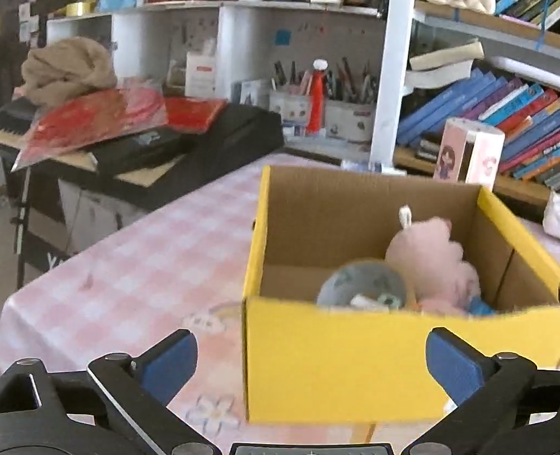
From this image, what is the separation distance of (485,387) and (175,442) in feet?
0.212

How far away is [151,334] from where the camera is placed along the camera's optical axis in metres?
0.344

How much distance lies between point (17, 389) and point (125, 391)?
30mm

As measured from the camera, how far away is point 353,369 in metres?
0.237

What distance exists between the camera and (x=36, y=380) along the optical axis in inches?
3.05

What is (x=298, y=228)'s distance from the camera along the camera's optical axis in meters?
0.428

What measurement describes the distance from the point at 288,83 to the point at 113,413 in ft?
3.182

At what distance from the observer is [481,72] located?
0.646 meters

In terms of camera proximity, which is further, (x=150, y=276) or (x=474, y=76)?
(x=474, y=76)

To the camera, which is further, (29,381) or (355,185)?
(355,185)

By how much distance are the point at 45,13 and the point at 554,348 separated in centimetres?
208.2

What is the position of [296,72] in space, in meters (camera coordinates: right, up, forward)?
(0.039, 0.408, 1.016)

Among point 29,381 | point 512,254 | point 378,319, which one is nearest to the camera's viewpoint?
point 29,381

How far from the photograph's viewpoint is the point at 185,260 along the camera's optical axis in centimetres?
45.1

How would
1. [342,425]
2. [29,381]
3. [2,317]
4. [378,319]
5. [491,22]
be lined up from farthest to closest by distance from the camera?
[491,22]
[2,317]
[342,425]
[378,319]
[29,381]

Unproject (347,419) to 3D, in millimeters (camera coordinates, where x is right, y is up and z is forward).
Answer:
(46, -138, 266)

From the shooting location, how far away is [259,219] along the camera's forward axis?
0.296 meters

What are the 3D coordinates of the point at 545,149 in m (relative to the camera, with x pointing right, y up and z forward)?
(0.490, 0.149, 0.631)

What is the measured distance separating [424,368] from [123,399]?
0.212 metres

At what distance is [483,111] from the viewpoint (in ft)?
2.192

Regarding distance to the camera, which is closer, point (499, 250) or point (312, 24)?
point (499, 250)

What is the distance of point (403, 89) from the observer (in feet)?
2.217

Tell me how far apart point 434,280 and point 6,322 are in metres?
0.455
